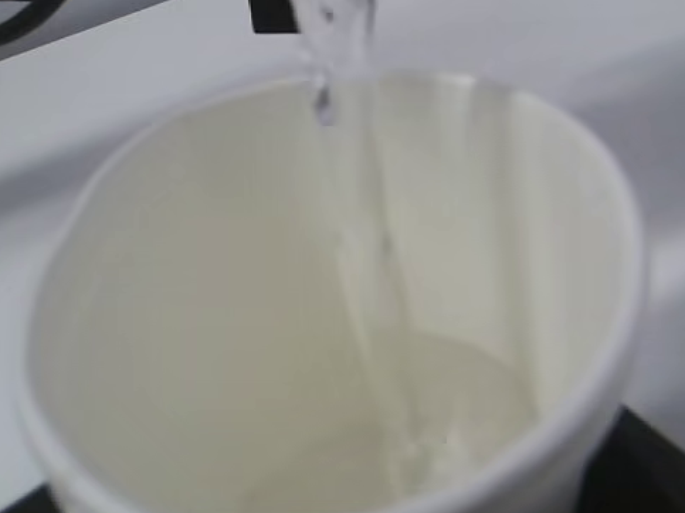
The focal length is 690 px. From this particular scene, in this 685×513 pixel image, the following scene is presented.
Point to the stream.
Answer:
(352, 228)

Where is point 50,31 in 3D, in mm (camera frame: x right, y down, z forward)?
(-281, -217, 697)

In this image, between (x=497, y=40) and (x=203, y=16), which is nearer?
(x=497, y=40)

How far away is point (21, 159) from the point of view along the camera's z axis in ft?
1.60

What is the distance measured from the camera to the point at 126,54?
599mm

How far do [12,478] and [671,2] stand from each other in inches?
16.49

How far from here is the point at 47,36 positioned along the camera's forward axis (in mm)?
699

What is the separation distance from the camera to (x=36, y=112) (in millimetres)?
550

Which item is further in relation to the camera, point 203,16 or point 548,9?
point 203,16

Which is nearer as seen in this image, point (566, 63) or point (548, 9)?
point (566, 63)

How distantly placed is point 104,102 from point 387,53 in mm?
217

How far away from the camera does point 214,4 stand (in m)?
0.65

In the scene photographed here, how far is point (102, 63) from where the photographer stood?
0.60 metres

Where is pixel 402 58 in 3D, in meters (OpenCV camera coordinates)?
(0.039, -0.128, 0.451)

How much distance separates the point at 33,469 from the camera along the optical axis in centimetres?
26.3

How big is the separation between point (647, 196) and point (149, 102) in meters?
0.35

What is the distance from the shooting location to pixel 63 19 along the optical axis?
692 millimetres

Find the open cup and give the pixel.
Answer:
(338,356)

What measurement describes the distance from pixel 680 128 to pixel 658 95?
32mm
